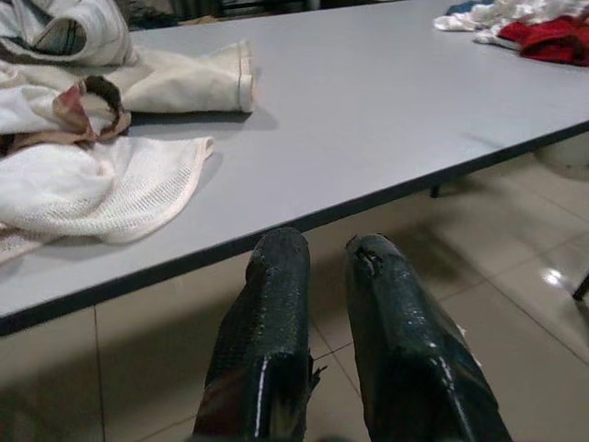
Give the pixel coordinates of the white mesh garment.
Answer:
(100, 183)

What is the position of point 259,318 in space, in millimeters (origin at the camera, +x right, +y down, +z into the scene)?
(-6, 16, 63)

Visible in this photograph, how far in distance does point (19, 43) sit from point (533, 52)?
67.8 centimetres

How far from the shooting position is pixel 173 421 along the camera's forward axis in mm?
826

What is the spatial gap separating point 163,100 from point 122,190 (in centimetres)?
12.9

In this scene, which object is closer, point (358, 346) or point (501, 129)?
point (358, 346)

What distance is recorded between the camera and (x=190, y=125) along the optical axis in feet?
1.263

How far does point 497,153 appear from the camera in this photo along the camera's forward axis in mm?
343

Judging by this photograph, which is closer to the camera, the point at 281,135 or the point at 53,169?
the point at 53,169

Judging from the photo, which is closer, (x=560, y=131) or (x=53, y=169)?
(x=53, y=169)

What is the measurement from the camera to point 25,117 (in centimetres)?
28.5

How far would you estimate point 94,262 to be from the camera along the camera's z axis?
240mm

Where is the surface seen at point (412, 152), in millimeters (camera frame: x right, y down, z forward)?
(105, -63, 340)

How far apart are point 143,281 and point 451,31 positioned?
73.4 centimetres

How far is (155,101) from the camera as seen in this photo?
36.8cm

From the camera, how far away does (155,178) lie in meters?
0.295

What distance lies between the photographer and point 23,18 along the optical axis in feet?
1.331

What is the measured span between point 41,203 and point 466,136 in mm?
361
